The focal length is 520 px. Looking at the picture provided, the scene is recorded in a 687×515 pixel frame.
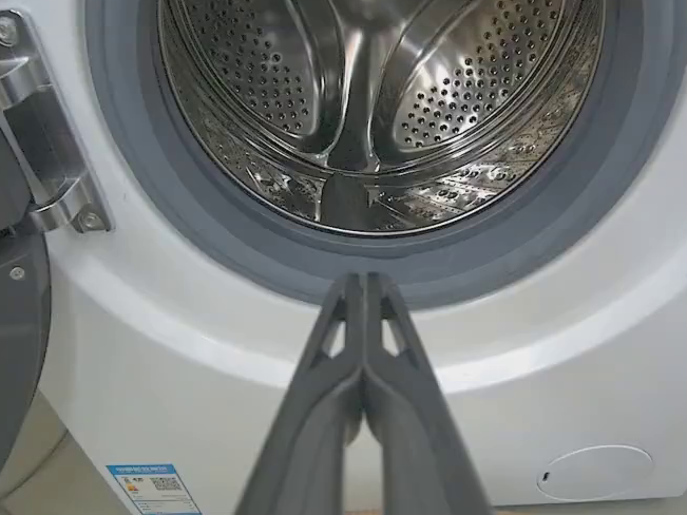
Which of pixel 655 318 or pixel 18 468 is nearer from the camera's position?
pixel 655 318

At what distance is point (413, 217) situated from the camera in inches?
18.11

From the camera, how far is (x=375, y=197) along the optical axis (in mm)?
464

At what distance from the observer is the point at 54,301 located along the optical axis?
1.252 feet

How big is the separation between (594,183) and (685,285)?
10.7 centimetres

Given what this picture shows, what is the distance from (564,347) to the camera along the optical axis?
400 mm

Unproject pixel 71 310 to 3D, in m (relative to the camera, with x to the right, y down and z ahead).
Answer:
(-0.199, 0.039, 0.387)

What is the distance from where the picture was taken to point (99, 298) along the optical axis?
380 millimetres

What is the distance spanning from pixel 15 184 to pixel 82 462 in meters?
0.52

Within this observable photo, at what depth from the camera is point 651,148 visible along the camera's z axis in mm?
308

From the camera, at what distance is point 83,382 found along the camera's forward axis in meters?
0.44

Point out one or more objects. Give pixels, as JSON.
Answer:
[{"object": "drum", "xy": [379, 60]}]

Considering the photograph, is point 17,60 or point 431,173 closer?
point 17,60

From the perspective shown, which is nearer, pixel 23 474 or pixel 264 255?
pixel 264 255

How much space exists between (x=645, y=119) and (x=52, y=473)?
76.9cm

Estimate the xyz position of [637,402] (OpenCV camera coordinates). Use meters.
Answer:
(0.253, 0.126, 0.430)

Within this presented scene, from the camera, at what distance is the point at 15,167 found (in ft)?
0.99

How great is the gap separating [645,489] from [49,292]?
0.58m
